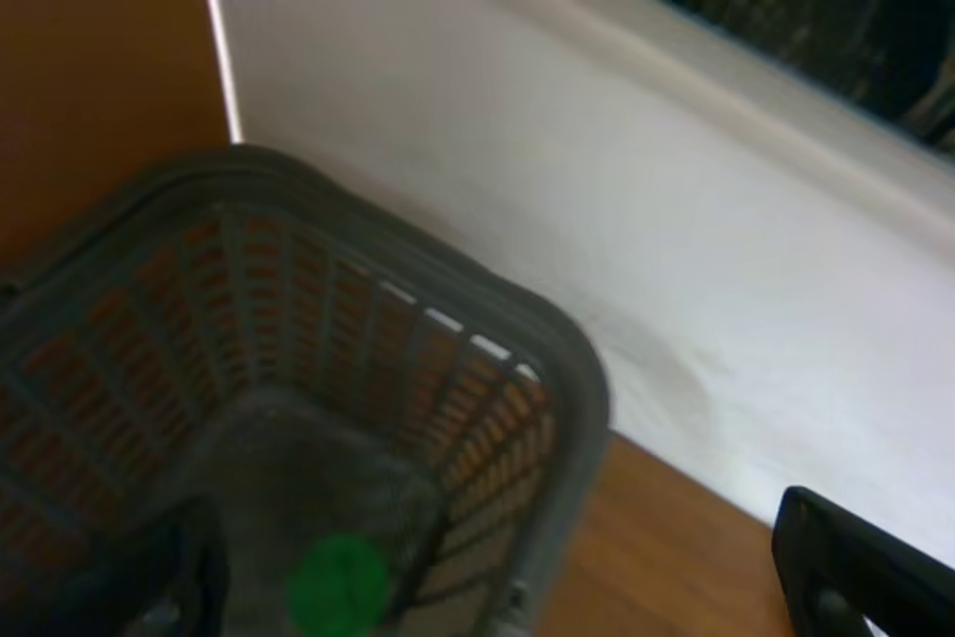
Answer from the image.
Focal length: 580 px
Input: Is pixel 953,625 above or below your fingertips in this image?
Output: Below.
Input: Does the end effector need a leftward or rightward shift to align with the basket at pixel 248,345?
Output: Left.
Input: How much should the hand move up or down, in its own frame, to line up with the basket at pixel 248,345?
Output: Down: 154mm.
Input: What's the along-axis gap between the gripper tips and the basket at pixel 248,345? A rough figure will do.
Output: 342mm.
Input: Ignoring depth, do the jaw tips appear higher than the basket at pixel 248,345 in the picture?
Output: No.
